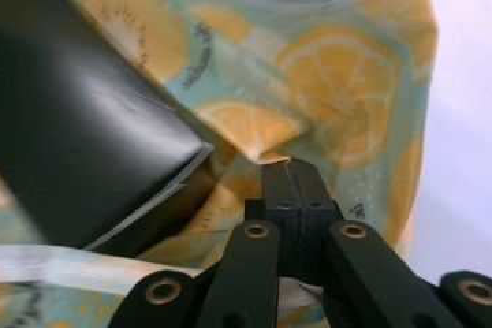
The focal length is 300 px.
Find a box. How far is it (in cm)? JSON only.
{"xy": [74, 137], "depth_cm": 8.4}
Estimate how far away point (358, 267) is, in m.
0.058
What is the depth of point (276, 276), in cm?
5.6
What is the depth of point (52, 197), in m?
0.079
